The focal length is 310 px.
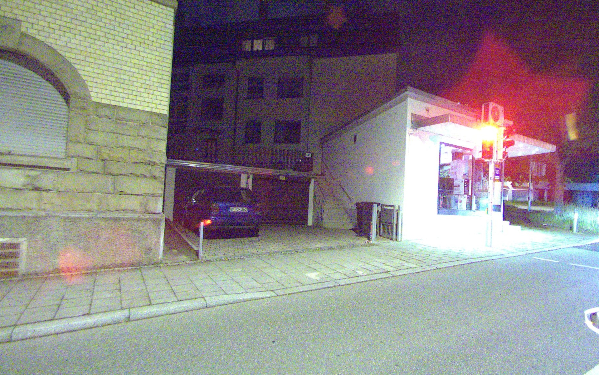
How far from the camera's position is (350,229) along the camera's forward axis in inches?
425

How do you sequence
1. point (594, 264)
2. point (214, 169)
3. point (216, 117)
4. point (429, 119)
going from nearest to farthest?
point (594, 264) → point (429, 119) → point (214, 169) → point (216, 117)

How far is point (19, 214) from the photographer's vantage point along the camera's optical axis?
4.60 metres

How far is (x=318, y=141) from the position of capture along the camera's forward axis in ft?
57.3

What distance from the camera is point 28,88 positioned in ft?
15.9

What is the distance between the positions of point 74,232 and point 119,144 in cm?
153

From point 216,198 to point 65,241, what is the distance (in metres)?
3.53

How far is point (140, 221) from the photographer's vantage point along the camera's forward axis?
5.40 meters

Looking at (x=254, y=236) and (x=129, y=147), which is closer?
(x=129, y=147)

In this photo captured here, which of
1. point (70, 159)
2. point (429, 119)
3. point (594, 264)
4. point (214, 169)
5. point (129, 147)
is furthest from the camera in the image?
point (214, 169)

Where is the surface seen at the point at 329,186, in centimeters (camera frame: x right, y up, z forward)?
(138, 15, 1508)

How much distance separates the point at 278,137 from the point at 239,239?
12.7 metres

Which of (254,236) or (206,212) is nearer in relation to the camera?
(206,212)

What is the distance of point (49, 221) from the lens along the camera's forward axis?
188 inches

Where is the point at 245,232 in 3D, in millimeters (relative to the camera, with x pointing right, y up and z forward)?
(-1684, -1217, 9228)

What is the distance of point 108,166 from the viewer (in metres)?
5.20

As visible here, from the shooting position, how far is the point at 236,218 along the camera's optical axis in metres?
8.07

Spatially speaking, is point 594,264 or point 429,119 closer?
point 594,264

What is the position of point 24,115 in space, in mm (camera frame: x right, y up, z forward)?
(-4345, 1114, 4807)

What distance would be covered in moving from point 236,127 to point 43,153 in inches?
577

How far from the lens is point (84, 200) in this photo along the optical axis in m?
5.00

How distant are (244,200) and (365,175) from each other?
498 cm

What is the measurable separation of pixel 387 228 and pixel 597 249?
5.57 meters
